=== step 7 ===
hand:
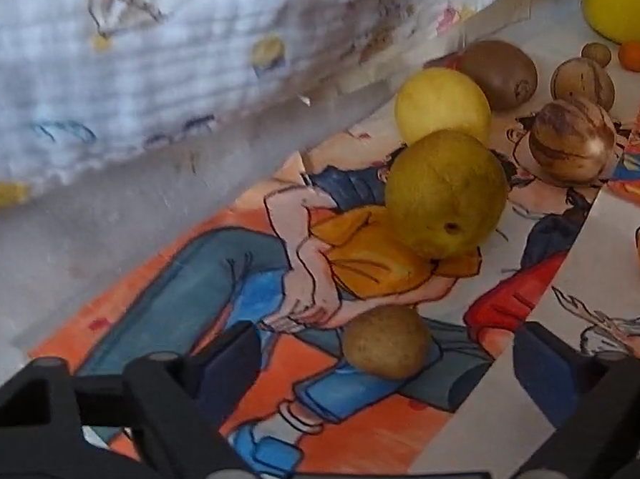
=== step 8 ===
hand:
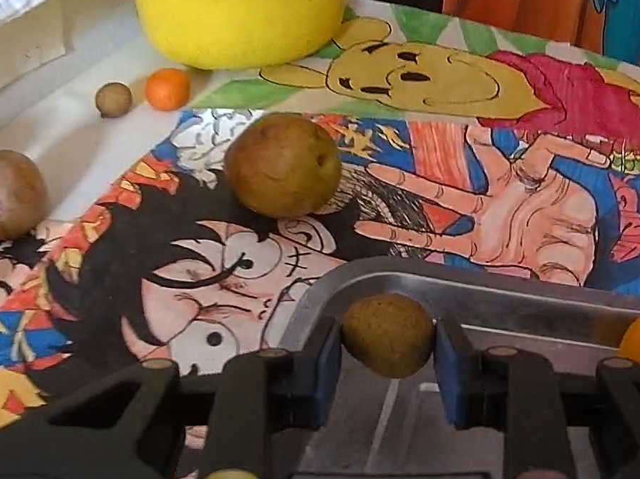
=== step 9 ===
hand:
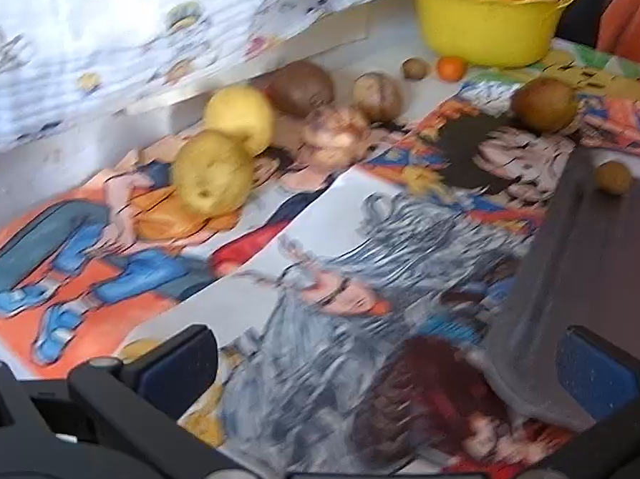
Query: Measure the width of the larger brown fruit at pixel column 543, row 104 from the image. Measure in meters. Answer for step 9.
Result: That'd be about 0.059 m.
